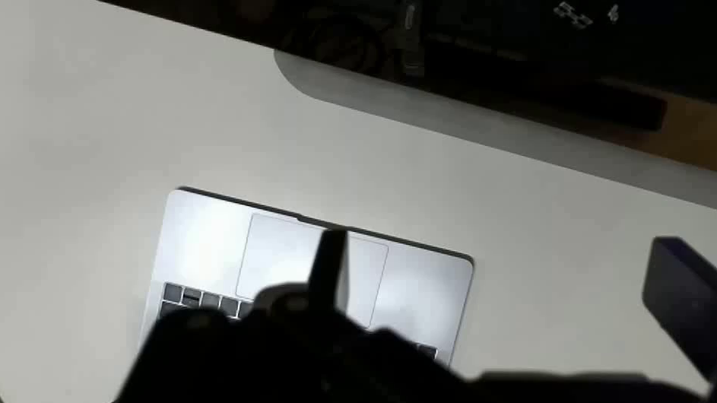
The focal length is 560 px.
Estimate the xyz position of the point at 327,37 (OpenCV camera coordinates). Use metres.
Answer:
(-0.076, -0.410, 1.396)

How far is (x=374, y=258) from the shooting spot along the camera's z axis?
0.54 m

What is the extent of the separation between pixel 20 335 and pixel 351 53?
3.282 ft

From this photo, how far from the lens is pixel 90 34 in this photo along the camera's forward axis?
0.55m

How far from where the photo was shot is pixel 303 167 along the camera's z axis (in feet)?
1.78

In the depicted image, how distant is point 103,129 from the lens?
0.56 metres

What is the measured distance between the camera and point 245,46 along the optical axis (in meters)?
0.54

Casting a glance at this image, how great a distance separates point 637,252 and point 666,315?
0.42 meters

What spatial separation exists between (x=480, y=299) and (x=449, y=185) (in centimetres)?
11.5

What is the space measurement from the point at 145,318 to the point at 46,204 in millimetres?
149

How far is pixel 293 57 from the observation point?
545mm

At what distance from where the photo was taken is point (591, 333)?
0.54 m

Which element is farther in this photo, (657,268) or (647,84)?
(647,84)

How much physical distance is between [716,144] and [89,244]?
1.42m

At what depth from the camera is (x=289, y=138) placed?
1.775 feet

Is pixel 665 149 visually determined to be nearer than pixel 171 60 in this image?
No

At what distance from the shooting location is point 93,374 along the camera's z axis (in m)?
0.59

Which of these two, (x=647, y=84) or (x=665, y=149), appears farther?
(x=665, y=149)

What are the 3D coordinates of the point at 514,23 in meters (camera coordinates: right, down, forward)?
(0.146, -0.167, 0.511)

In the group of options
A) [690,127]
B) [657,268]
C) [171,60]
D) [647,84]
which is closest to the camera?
[657,268]

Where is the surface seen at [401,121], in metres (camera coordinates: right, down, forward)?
(0.041, -0.077, 0.529)

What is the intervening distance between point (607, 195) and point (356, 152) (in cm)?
24.3

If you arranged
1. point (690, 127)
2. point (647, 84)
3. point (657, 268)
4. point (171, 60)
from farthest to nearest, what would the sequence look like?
point (690, 127) → point (171, 60) → point (647, 84) → point (657, 268)
